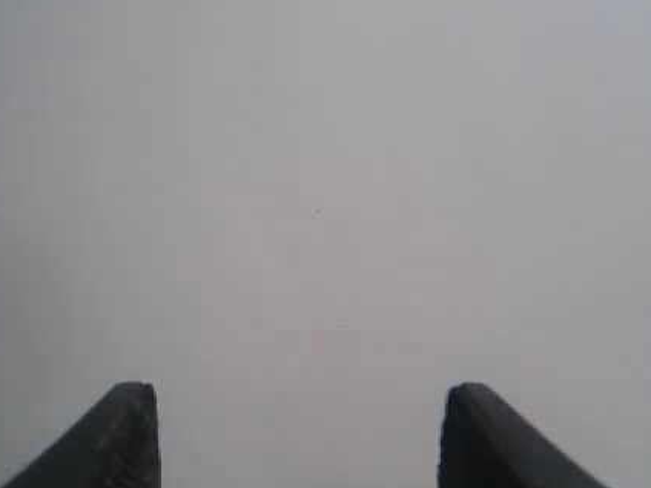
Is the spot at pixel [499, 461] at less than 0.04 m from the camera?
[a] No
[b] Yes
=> [a] No
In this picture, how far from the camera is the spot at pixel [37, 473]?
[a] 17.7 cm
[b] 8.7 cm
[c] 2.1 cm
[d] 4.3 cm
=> [b] 8.7 cm
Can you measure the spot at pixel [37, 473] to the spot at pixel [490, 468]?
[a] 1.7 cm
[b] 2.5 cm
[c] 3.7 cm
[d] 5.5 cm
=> [d] 5.5 cm
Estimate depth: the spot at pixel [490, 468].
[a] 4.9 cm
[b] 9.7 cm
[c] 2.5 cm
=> [b] 9.7 cm
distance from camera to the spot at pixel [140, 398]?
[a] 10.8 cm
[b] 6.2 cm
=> [a] 10.8 cm
